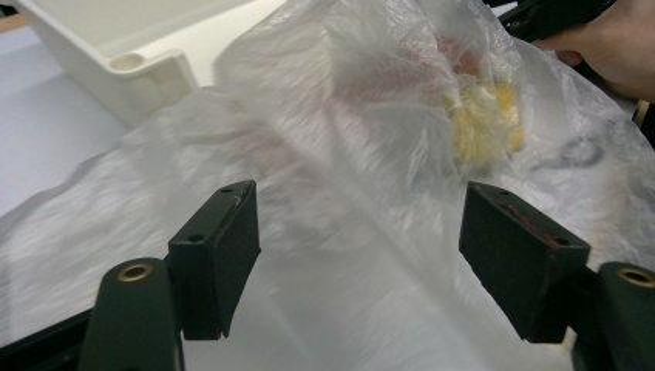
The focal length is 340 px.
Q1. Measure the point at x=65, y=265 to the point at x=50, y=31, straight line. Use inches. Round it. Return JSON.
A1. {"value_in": 6}

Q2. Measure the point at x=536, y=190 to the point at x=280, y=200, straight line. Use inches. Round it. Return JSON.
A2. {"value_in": 6}

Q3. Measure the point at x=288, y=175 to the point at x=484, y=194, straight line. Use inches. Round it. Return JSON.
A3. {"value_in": 6}

